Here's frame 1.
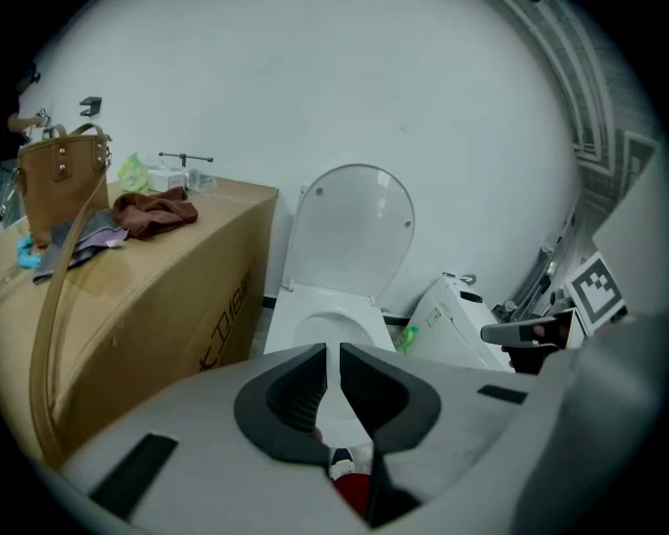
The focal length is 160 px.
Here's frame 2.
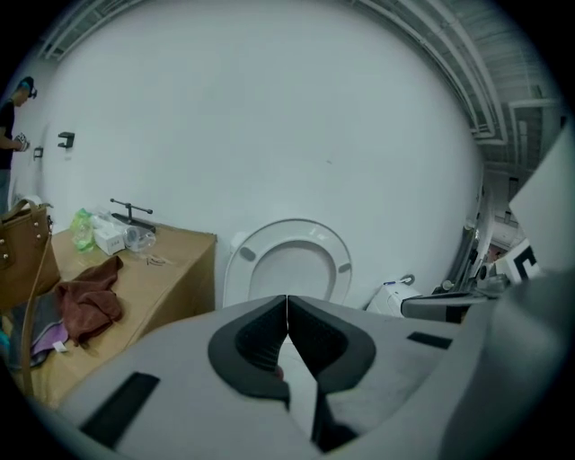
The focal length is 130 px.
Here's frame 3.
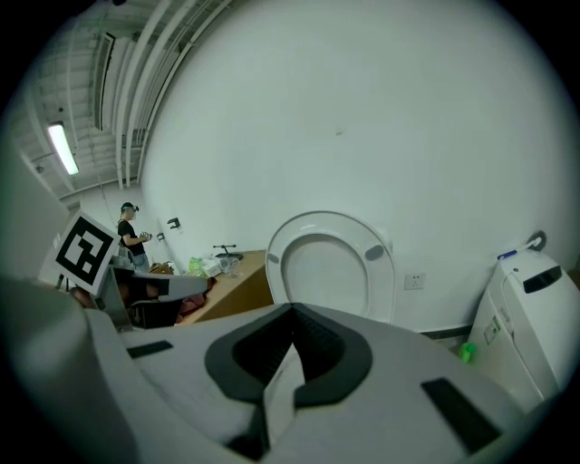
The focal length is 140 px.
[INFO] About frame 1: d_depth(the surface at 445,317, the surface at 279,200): 11cm.
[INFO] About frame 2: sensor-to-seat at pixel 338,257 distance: 37cm.
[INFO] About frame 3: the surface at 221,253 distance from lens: 91cm.
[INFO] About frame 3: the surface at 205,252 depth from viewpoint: 108cm.
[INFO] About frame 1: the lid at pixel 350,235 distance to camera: 44cm.
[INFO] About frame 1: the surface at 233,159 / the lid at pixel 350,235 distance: 53cm.
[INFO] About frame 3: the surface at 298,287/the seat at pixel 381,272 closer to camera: The seat at pixel 381,272.
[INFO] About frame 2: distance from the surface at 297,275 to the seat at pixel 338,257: 12cm.
